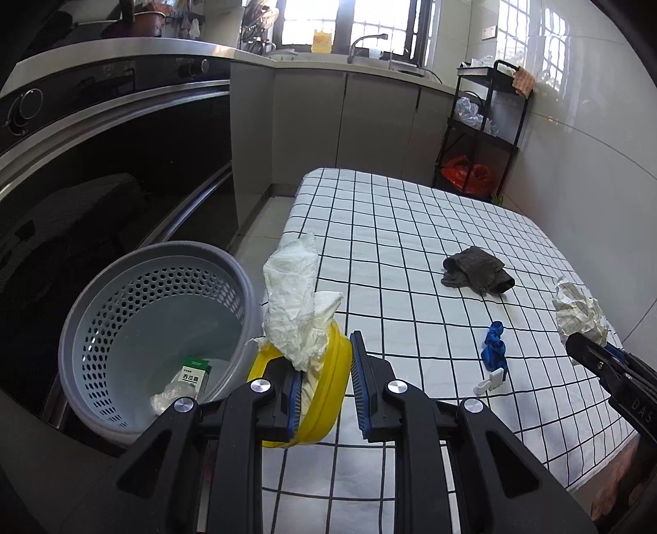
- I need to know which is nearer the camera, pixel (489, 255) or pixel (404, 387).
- Of pixel (489, 255) and pixel (404, 387), the lower depth value goes to pixel (404, 387).
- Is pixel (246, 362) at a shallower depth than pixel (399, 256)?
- yes
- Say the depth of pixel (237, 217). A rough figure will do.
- The estimated depth of pixel (237, 217) from the camera is 95 centimetres.
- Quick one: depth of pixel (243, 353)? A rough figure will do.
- The z-distance from the camera to pixel (243, 353) is 20 centimetres.
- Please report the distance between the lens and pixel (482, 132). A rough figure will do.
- The distance from the camera to pixel (482, 132) is 71 centimetres.
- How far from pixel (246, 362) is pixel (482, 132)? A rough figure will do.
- The estimated distance from pixel (246, 362) to pixel (482, 132) is 103 centimetres.
